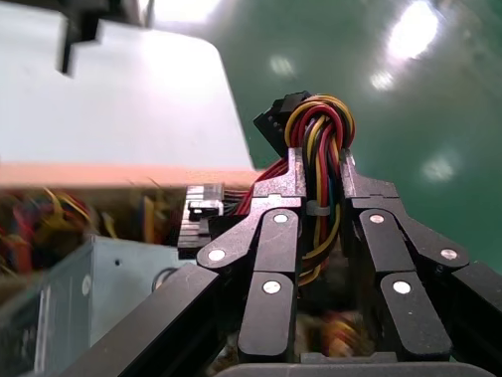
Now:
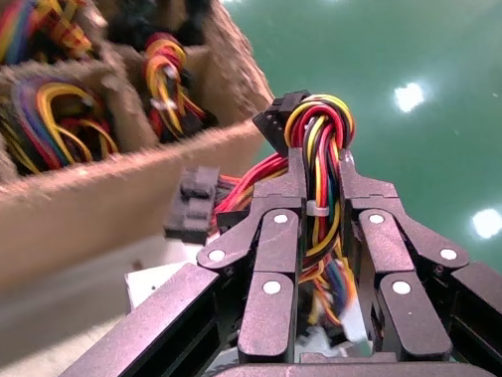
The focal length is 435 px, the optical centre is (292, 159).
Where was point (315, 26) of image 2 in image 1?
[422, 212]
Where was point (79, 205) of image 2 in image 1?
out of view
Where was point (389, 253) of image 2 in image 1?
on the gripper
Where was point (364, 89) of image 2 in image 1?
hidden
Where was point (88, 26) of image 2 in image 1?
hidden
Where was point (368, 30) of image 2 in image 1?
[475, 217]
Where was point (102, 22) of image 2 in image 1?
hidden
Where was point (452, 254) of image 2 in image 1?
on the gripper
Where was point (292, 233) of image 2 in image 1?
on the gripper
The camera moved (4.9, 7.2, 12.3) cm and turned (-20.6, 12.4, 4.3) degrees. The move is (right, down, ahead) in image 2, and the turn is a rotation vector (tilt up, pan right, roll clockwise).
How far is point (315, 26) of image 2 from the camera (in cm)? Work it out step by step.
Same point in image 1: (422, 212)
Lens distortion: small
Corrected for the turn = (422, 212) rotated by (20.6, -12.4, -4.3) degrees = (323, 48)
Parallax in y = 48 - 26 = 22 px
Pixels from centre = 48 - 159 = -111 px
Depth = (focal length * move down - pixels from centre * move ahead) / parallax = (435 * 7.2 - (-111) * 12.3) / 22 = (3132 - (-1365.3)) / 22 = 4497.3 / 22 = 204.4 cm
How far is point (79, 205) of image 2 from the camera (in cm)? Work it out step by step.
Same point in image 1: out of view, so can't triangulate
Estimated depth ~ 28.0 cm
